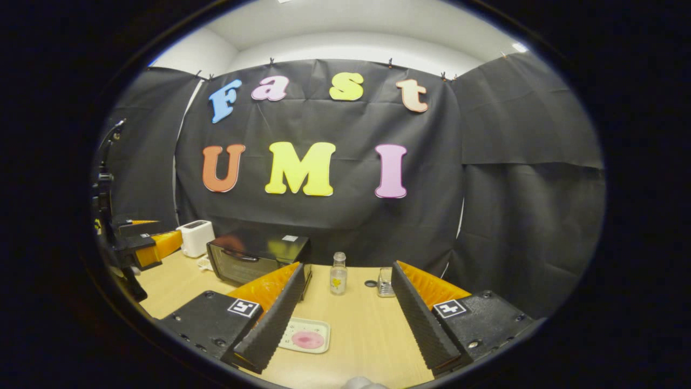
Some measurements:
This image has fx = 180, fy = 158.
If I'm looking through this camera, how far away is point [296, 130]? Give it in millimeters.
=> 793 millimeters from the camera.
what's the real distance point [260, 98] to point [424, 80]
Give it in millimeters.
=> 1037 millimeters
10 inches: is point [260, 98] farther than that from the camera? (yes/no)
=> yes
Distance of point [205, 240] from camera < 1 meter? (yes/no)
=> yes
